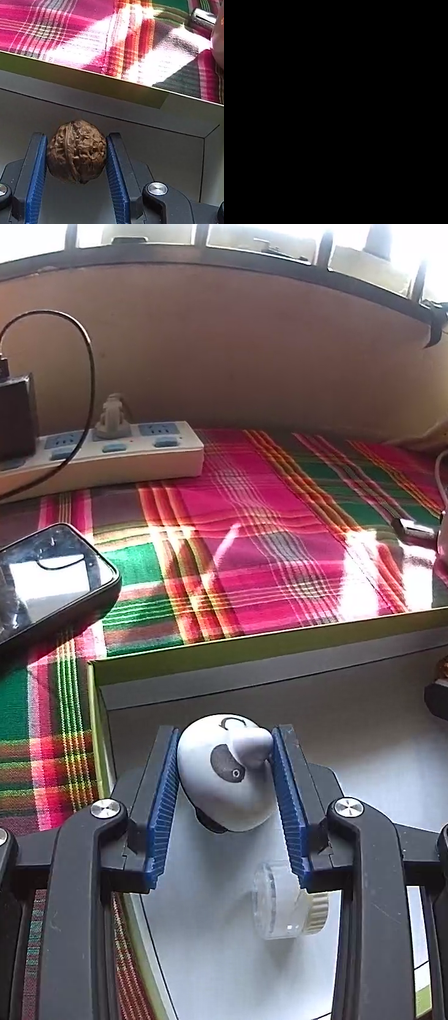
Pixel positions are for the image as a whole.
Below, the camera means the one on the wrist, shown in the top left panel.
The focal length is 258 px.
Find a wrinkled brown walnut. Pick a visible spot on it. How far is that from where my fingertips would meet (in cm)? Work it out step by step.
Where the fingertips would meet: pixel (75, 146), depth ≈ 12.9 cm
Wrinkled brown walnut: pixel (76, 151), depth ≈ 10.5 cm
Ahead = object depth - fingertip depth = 10.5 - 12.9 = -2.4 cm
Right of the fingertips ≈ 0.0 cm
Down from the fingertips ≈ -0.5 cm
Total distance = √(ahead² + right² + down²) = √((-2.4)² + 0.0² + (-0.5)²) = 2.5 cm
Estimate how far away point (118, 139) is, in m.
0.11
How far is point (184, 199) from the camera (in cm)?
7.1
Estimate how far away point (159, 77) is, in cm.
16.5
